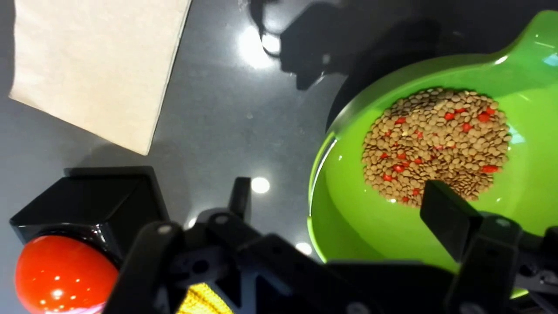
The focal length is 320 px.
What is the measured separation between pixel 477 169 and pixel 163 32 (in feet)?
0.905

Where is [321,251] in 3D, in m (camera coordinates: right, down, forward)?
(0.029, 0.067, 0.227)

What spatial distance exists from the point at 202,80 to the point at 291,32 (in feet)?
0.277

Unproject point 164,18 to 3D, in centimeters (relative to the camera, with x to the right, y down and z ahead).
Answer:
(-9.0, -10.8, 24.8)

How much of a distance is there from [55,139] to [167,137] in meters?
0.116

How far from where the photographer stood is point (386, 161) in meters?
0.274

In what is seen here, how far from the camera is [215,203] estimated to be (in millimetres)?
334

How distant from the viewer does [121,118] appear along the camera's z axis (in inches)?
11.63

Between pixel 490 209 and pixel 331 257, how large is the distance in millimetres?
145

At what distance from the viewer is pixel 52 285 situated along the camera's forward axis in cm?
25.1

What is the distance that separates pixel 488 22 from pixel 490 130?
7.8 cm

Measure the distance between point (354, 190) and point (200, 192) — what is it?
6.08 inches

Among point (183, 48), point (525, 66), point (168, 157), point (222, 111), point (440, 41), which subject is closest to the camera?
point (525, 66)

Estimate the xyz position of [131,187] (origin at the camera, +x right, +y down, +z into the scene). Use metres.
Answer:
(-0.140, 0.028, 0.303)

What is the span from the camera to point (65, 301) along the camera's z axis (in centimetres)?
25.5

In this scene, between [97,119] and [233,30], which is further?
[97,119]

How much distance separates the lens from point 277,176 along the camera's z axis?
1.013 feet

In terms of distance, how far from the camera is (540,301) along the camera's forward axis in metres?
0.112

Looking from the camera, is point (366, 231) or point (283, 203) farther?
point (283, 203)

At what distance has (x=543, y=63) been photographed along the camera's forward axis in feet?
0.542

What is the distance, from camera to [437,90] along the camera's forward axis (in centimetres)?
23.5

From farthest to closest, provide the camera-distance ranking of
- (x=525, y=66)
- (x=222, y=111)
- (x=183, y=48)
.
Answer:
(x=222, y=111)
(x=183, y=48)
(x=525, y=66)

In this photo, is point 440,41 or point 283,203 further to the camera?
point 283,203
